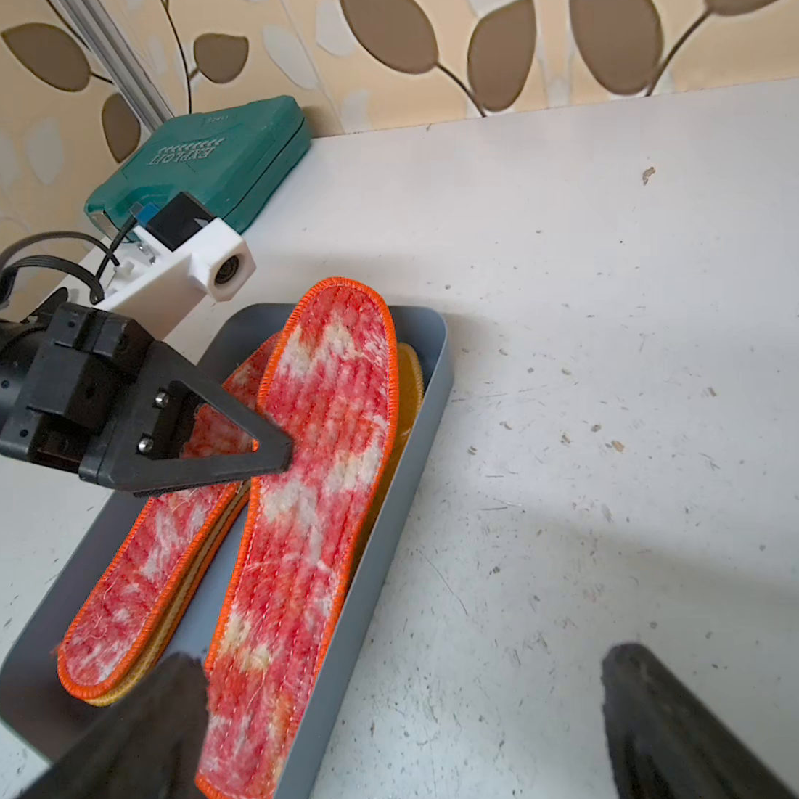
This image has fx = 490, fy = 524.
Left or right: where is the orange-edged insole near (329, 392) relative to the jaws? Answer in JSON.
Answer: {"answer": "left"}
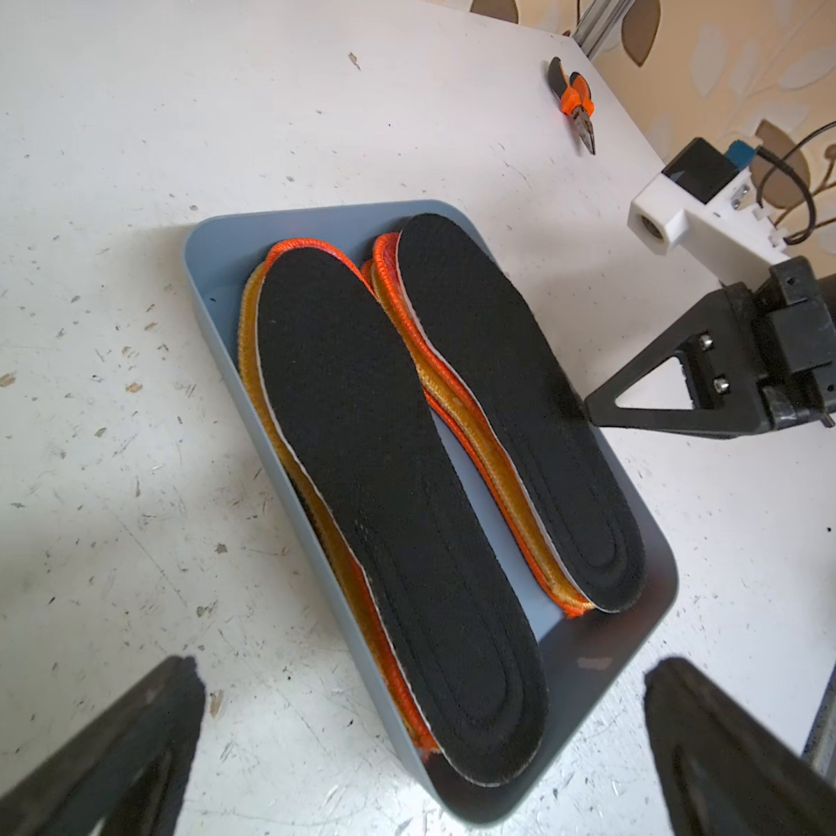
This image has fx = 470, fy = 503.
Left or right: where is the black insole near (338, 370) relative to the jaws? Answer in JSON.
Answer: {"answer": "left"}
